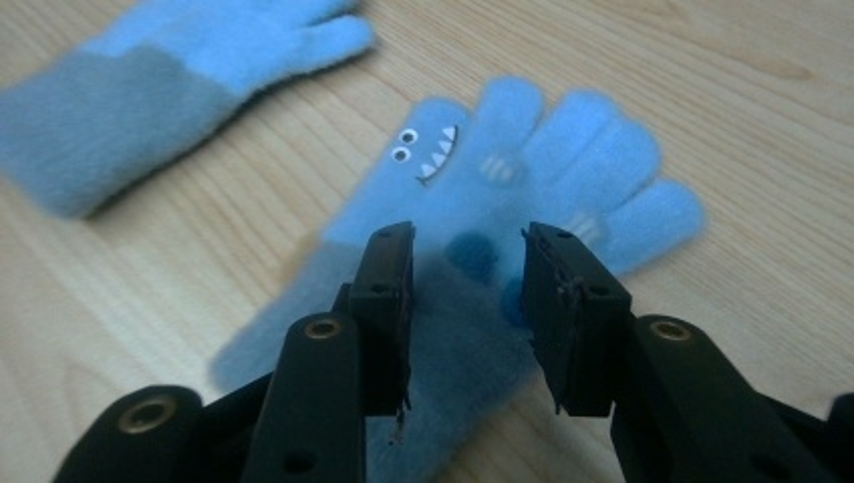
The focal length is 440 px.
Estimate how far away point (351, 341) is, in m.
0.07
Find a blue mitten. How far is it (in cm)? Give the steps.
Location: (482, 172)
Edge pixels: (365, 183), (533, 367)
Span in the image = sqrt((533 - 365)^2 + (367 - 183)^2) = 249 px
Real span ≈ 7.3 cm
Distance = focal length * real span / span in the image = 440 * 7.3 / 249 = 12.9 cm
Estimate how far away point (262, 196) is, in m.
0.14
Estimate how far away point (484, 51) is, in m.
0.16
